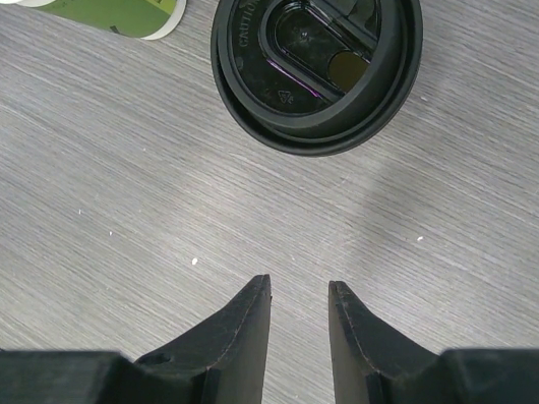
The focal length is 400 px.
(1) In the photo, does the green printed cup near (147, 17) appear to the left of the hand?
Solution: yes
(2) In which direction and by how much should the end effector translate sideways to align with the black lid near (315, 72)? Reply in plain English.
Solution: 0.7 centimeters right, approximately.
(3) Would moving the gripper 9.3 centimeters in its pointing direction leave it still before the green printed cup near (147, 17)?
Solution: yes
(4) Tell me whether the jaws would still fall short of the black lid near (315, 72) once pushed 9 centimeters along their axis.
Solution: no
